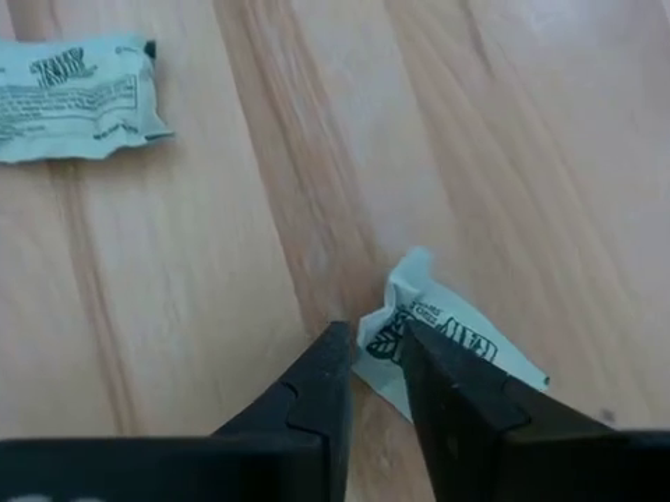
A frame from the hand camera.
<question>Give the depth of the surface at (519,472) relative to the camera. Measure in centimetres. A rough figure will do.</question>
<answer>It's roughly 5 centimetres from the lens.</answer>
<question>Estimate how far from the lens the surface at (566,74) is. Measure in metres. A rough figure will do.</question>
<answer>The depth is 0.14 metres.</answer>
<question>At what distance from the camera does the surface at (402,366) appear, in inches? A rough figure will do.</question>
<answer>Roughly 4 inches.</answer>
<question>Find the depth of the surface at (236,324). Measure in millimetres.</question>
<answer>The surface at (236,324) sits about 105 millimetres away.</answer>
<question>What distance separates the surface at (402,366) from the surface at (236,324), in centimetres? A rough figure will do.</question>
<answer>approx 4 centimetres</answer>
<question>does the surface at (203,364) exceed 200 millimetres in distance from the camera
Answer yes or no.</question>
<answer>No.</answer>
